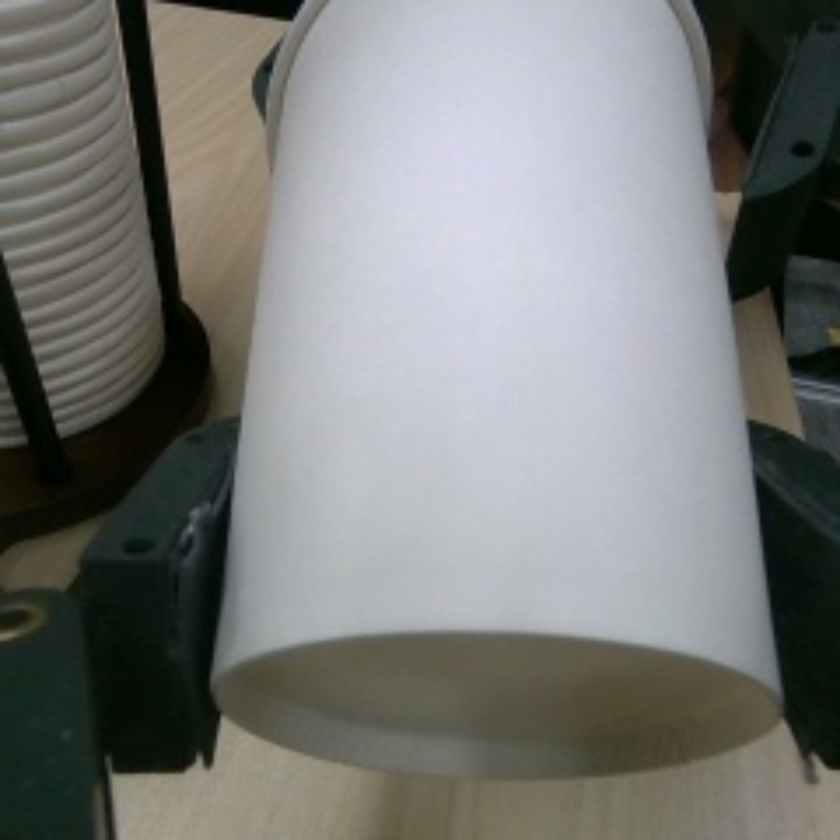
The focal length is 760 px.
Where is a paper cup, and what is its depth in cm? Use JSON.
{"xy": [495, 621], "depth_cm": 5.5}
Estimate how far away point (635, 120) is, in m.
0.08
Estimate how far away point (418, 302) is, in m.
0.07
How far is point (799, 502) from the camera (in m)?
0.07
